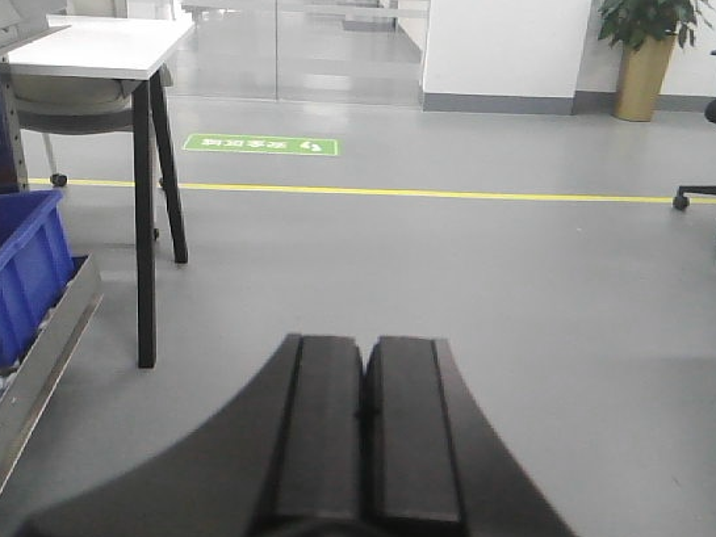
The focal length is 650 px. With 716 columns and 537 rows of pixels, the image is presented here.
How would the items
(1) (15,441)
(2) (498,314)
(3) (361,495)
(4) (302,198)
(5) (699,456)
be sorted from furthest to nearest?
(4) (302,198) > (2) (498,314) > (5) (699,456) > (1) (15,441) > (3) (361,495)

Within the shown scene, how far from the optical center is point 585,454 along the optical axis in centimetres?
142.1

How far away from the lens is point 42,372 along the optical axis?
41.82 inches

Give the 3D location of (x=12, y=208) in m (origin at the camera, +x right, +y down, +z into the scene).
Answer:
(-0.635, -0.112, 1.190)

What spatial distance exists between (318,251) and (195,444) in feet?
7.111

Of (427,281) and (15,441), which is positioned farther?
(427,281)

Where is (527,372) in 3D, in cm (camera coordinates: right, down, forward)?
(43.3, 26.4, 167.6)

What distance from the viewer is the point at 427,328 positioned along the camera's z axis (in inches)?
72.41

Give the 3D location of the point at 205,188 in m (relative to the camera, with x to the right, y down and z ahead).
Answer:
(-0.651, -0.344, 2.753)

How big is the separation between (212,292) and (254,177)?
104.8 cm

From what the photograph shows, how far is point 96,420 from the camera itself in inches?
56.70

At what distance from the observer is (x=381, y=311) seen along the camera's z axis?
190.6 centimetres

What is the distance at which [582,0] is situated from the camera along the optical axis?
394.7 cm

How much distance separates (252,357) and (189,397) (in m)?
0.203

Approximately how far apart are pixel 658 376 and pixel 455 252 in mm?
804

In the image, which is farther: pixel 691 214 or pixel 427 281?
pixel 691 214

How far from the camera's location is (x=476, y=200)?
2.778 meters

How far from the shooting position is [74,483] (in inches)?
50.67

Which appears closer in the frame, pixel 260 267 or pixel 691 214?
pixel 260 267

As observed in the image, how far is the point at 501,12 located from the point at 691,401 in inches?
118.11

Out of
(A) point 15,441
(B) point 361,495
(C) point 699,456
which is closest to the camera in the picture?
(B) point 361,495

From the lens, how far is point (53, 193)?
1234 millimetres

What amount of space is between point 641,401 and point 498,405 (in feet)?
1.160
